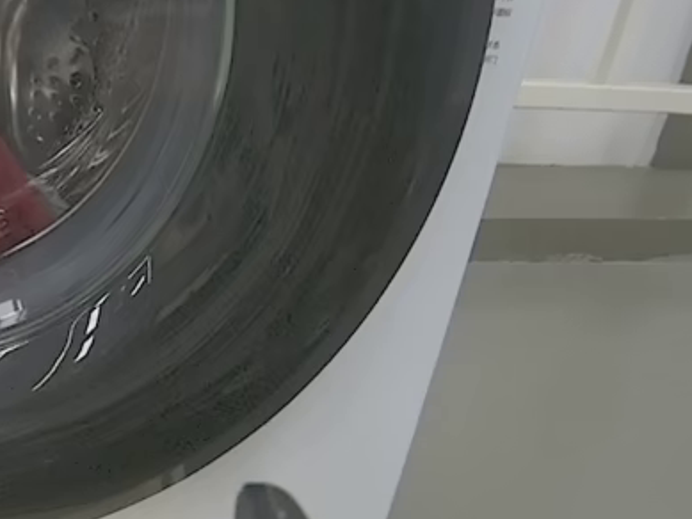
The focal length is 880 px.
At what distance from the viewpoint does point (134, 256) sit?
15.59 inches

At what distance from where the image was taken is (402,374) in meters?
0.49

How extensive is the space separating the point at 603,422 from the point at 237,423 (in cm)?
69.9

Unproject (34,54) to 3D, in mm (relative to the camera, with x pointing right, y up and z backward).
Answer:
(-149, 102, -411)

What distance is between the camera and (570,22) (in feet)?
4.81

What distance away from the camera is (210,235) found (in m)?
0.38

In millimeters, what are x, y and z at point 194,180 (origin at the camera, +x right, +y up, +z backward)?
(-65, 34, -379)

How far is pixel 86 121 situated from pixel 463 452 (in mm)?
609

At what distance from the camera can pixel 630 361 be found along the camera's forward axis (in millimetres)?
1142

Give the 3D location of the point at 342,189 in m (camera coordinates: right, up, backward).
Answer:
(-0.003, 0.028, -0.374)

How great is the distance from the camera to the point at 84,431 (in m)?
0.38

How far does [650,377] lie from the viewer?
1.12m

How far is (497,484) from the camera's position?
34.49 inches

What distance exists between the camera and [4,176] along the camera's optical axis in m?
0.44

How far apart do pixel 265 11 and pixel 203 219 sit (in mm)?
87
